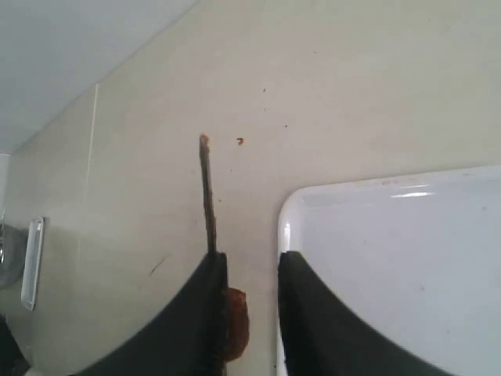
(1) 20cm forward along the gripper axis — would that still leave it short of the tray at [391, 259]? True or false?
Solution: False
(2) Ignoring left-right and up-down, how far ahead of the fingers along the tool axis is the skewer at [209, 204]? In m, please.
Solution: About 0.294m
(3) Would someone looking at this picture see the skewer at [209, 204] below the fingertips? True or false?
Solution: False
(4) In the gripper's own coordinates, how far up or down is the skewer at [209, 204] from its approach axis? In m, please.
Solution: 0.111m down
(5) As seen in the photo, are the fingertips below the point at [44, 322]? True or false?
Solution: False
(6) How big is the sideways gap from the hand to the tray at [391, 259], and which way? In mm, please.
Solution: 92mm right
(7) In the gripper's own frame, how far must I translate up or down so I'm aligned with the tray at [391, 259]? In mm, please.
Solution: 67mm down
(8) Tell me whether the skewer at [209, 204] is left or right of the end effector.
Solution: Left
